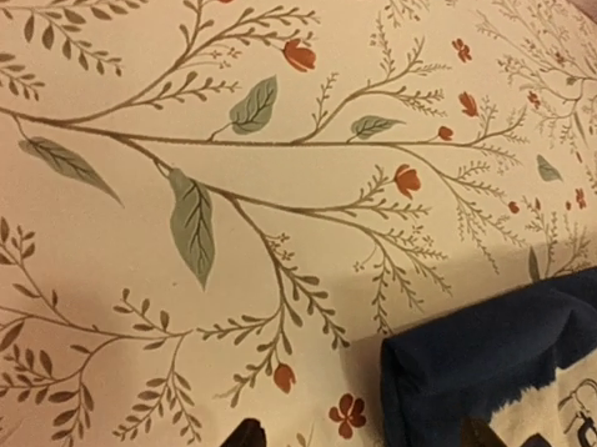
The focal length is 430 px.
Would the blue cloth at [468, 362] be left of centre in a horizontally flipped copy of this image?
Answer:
yes
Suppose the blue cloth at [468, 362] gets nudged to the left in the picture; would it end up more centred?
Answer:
yes
